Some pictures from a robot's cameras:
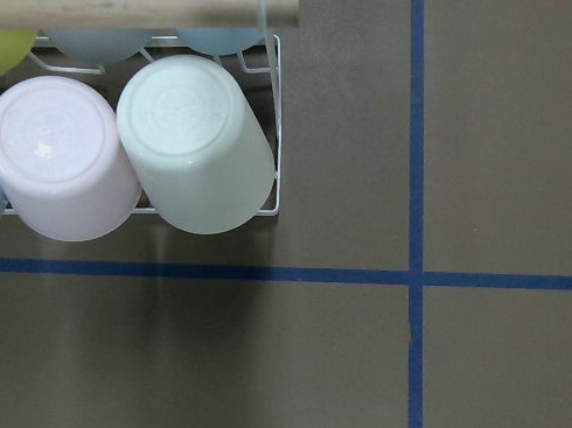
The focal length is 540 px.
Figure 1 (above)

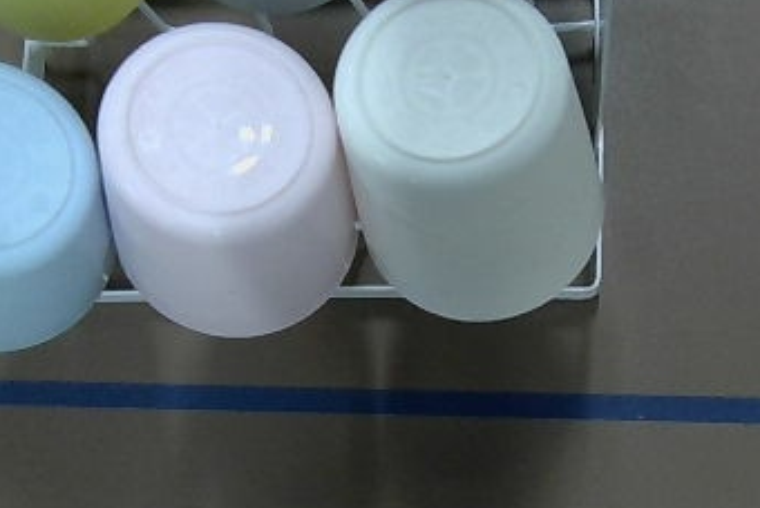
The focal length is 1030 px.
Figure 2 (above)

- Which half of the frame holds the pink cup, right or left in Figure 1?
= left
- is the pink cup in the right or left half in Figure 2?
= left
